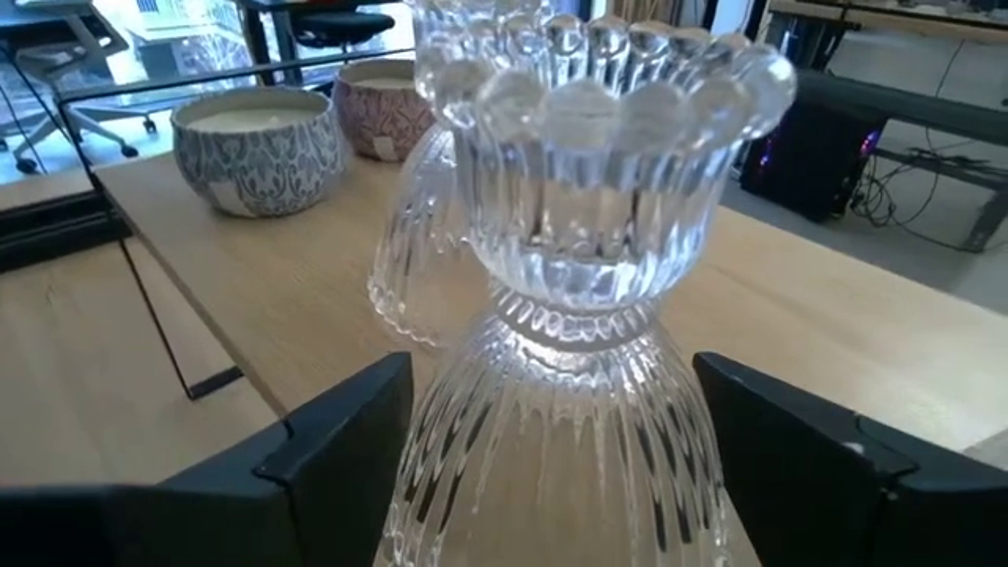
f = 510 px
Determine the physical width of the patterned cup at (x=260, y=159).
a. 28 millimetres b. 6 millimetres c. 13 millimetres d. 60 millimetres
d. 60 millimetres
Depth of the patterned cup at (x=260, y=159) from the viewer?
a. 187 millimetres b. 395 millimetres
a. 187 millimetres
